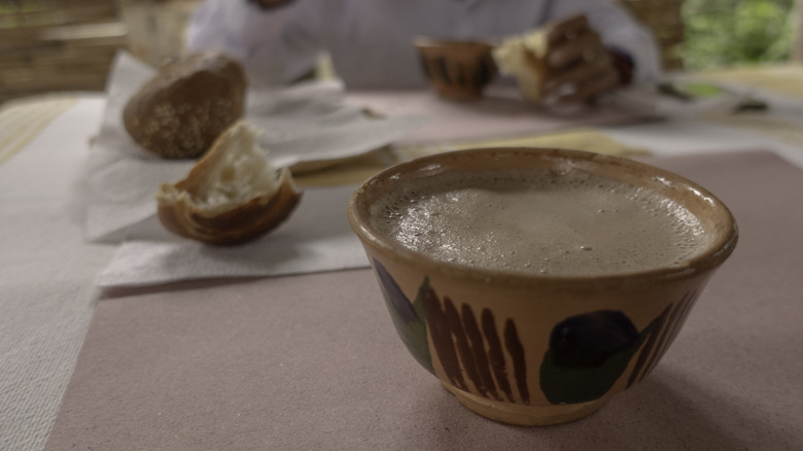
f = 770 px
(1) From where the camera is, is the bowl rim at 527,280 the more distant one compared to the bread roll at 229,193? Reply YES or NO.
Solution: NO
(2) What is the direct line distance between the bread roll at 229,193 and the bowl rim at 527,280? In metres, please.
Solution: 0.215m
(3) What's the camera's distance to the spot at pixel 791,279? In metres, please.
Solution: 0.373m
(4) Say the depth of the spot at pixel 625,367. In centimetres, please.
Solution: 26.2cm
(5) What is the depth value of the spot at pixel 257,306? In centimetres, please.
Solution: 36.1cm
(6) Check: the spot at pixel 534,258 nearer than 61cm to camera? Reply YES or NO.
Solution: YES
